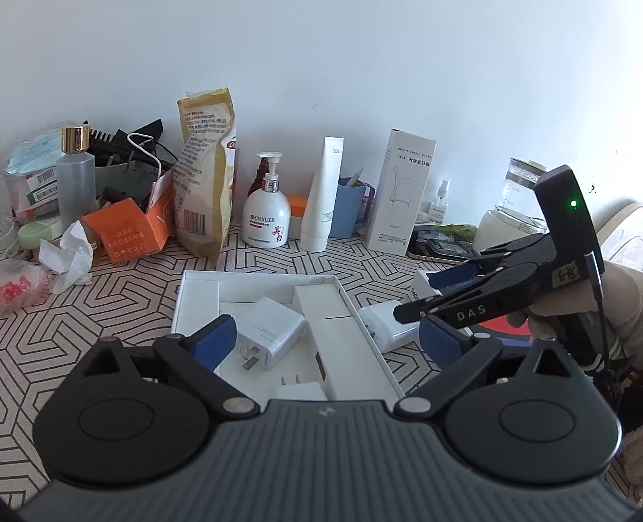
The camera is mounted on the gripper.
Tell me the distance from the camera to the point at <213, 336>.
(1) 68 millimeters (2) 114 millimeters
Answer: (2)
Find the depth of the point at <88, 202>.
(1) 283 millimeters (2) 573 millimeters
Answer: (1)
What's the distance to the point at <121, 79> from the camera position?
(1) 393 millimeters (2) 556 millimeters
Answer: (1)
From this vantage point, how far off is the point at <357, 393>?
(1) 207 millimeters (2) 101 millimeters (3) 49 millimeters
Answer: (1)
